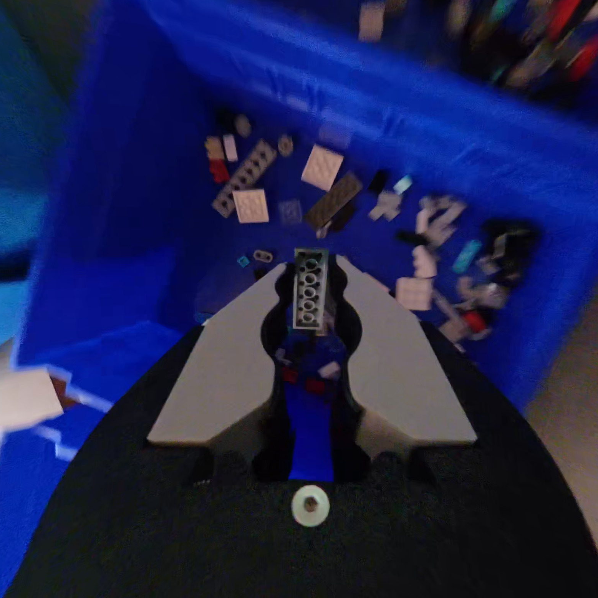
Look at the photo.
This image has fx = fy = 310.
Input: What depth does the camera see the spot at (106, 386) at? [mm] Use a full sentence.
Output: In camera coordinates, the spot at (106, 386) has a depth of 185 mm.
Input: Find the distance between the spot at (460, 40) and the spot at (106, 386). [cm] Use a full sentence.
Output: Measured in 3D, the distance from the spot at (460, 40) to the spot at (106, 386) is 32.4 cm.
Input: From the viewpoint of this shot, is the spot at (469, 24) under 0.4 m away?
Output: yes
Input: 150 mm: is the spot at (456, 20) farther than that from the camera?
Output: yes
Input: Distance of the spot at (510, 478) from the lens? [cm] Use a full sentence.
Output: The spot at (510, 478) lies at roughly 5.6 cm from the camera.
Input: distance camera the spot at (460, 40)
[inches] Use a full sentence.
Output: From the viewpoint of this photo, the spot at (460, 40) is 8.3 in away.
